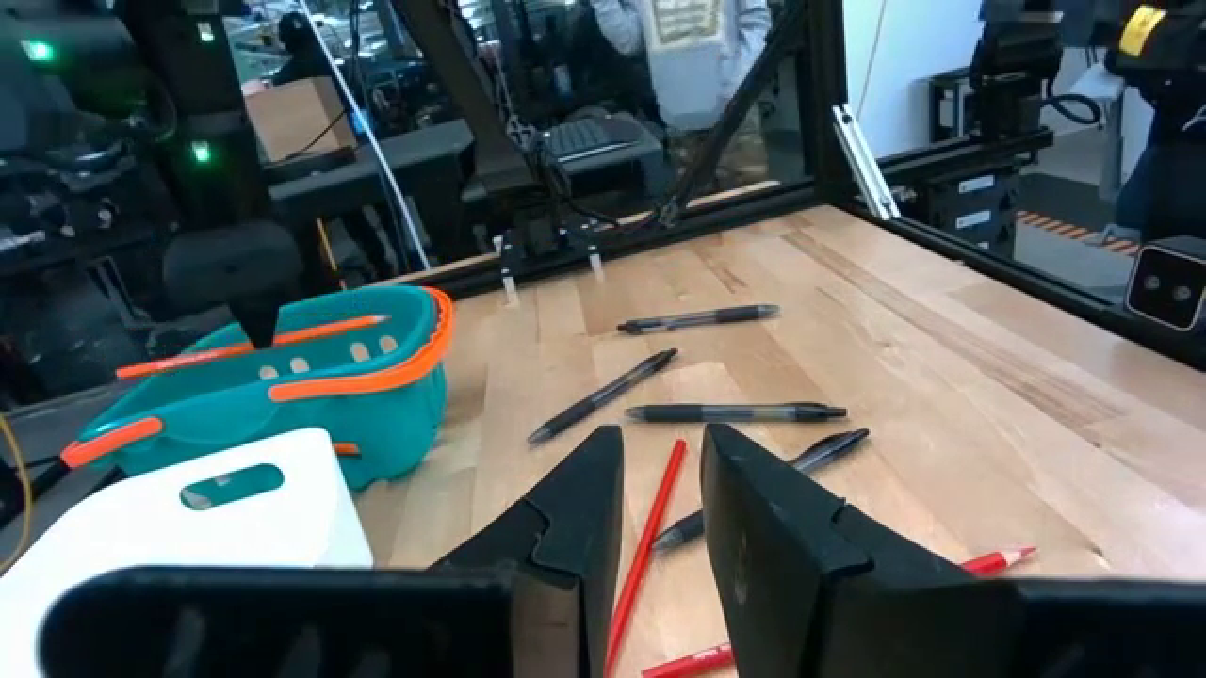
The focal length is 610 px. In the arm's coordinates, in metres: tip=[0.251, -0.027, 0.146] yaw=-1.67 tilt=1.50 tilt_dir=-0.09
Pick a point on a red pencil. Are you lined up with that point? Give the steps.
Red pencil: at (637, 567)
Going straight down, the gripper lands: below the image
Gap right in the image: about -0.032 m
Gap up in the image: about 0.144 m
Image right, in the arm's axes = (cos(yaw), sin(yaw)) = (cos(-1.67), sin(-1.67)) = (-0.099, -0.995)
Image up, in the arm's axes = (-sin(yaw), cos(yaw)) = (0.995, -0.099)
Move = gap right * image right + gap up * image up = -0.032 * (-0.099, -0.995) + 0.144 * (0.995, -0.099) = (0.146, 0.018) m
Goal = tip + move = (0.251, -0.027) + (0.146, 0.018) = (0.397, -0.009) m
Distance to move = sqrt(0.146^2 + 0.018^2) = 0.147 m
Lined up (within 0.02 m)? 0.147 >= 0.02, so no
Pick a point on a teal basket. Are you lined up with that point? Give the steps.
Teal basket: at (345, 377)
Going straight down, the gripper lands: below the image
Gap right in the image: about -0.191 m
Gap up in the image: about 0.239 m
Image right, in the arm's axes = (cos(yaw), sin(yaw)) = (cos(-1.67), sin(-1.67)) = (-0.099, -0.995)
Image up, in the arm's axes = (-sin(yaw), cos(yaw)) = (0.995, -0.099)
Move = gap right * image right + gap up * image up = -0.191 * (-0.099, -0.995) + 0.239 * (0.995, -0.099) = (0.257, 0.166) m
Goal = tip + move = (0.251, -0.027) + (0.257, 0.166) = (0.508, 0.139) m
Distance to move = sqrt(0.257^2 + 0.166^2) = 0.306 m
Lined up (within 0.02 m)? 0.306 >= 0.02, so no
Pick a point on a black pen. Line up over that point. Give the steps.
Black pen: at (651, 366)
Going straight down, the gripper lands: below the image
Gap right in the image: about -0.011 m
Gap up in the image: about 0.344 m
Image right, in the arm's axes = (cos(yaw), sin(yaw)) = (cos(-1.67), sin(-1.67)) = (-0.099, -0.995)
Image up, in the arm's axes = (-sin(yaw), cos(yaw)) = (0.995, -0.099)
Move = gap right * image right + gap up * image up = -0.011 * (-0.099, -0.995) + 0.344 * (0.995, -0.099) = (0.343, -0.023) m
Goal = tip + move = (0.251, -0.027) + (0.343, -0.023) = (0.594, -0.050) m
Distance to move = sqrt(0.343^2 + (-0.023)^2) = 0.344 m
Lined up before moving (within 0.02 m)? 0.344 >= 0.02, so no
